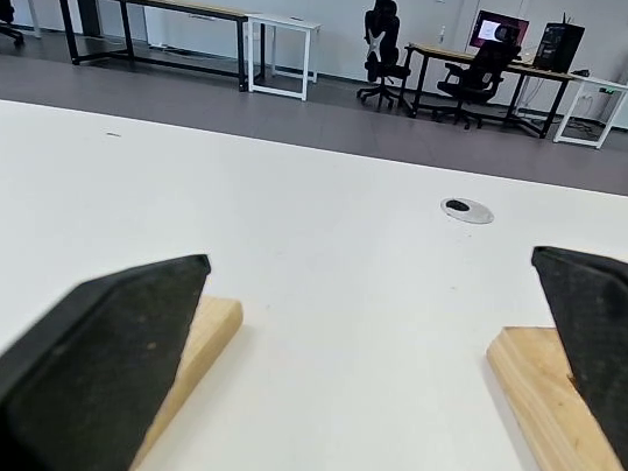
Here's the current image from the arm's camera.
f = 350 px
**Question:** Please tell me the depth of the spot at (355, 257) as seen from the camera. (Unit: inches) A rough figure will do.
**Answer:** 12 inches.

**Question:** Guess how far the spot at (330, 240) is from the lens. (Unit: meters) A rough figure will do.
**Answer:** 0.31 meters.

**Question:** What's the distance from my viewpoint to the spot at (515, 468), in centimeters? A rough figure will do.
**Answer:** 16 centimeters.

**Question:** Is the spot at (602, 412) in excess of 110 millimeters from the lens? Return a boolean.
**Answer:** False

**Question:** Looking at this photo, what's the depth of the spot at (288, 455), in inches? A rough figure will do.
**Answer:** 6 inches.

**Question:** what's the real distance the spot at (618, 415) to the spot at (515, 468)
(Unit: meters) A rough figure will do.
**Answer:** 0.13 meters.

